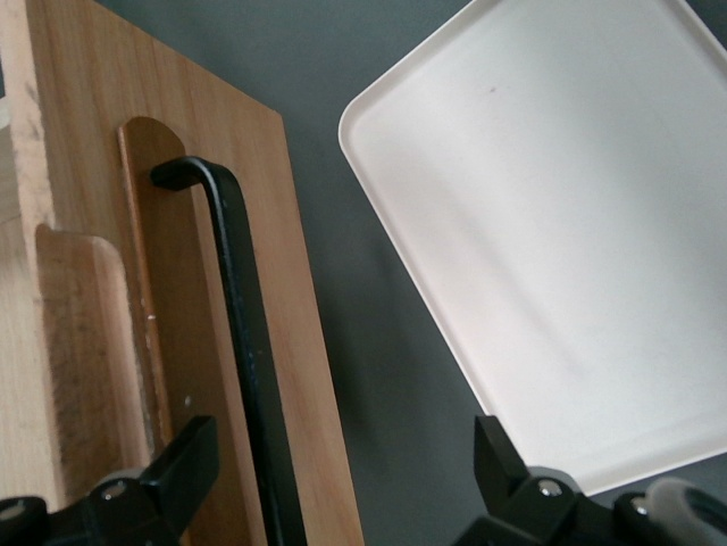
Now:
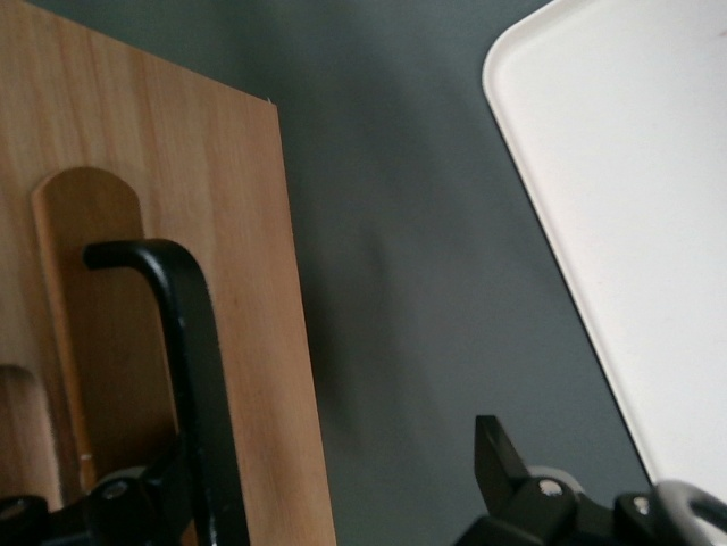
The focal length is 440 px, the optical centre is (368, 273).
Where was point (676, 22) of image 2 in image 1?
[462, 84]
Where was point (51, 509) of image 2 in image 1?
on the gripper
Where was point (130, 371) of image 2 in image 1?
moved
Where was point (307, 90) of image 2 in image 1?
hidden
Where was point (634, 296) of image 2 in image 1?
[470, 293]
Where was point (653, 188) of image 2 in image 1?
[469, 205]
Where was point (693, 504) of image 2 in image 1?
on the gripper
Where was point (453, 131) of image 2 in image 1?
[325, 179]
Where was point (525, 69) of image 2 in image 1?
[369, 128]
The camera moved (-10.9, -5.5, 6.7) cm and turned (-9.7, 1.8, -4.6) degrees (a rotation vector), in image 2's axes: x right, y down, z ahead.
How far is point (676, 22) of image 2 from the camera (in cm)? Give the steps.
Match in image 1: (462, 84)
Lens distortion: small
With the camera's turn undone = (462, 84) rotated by (9.7, -1.8, 4.6) degrees = (475, -2)
Shift in x = 475 - 676 = -201 px
Pixels from centre = 475 - 368 = 107 px
Depth = (focal length · move right - pixels from centre · move ahead) / shift = (440 · (-10.9) - 107 · 6.7) / (-201) = (-4796 - 716.9) / (-201) = -5512.9 / (-201) = 27.4 cm
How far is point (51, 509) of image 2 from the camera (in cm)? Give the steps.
Match in image 1: it moves with the camera, so can't triangulate
Depth ≈ 11.3 cm
